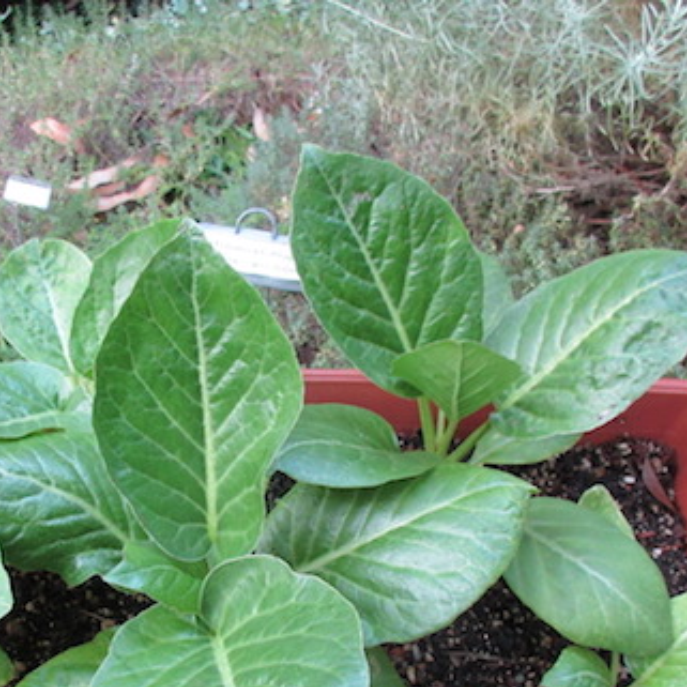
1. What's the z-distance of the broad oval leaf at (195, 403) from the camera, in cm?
60.3
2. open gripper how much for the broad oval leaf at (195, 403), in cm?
11.0
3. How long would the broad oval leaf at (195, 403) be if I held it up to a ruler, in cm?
17.4
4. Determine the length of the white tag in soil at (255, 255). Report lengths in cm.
9.9
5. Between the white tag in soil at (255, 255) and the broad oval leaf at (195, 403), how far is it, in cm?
39.3
